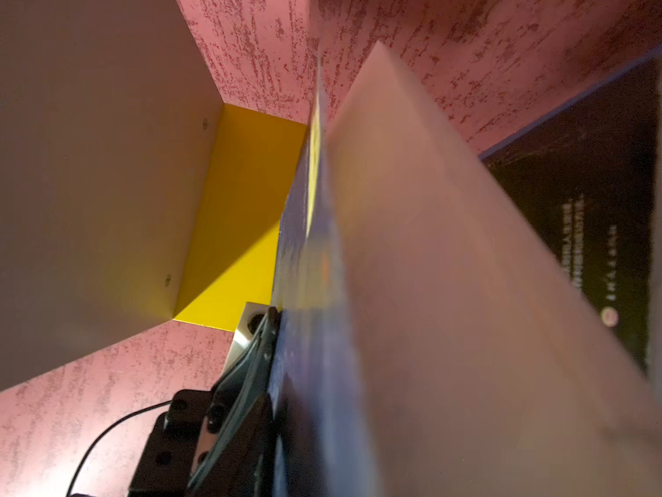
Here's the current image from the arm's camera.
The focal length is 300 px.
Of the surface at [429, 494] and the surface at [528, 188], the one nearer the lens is the surface at [429, 494].
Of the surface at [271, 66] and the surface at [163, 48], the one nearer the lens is the surface at [163, 48].
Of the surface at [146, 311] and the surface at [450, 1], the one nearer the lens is the surface at [146, 311].
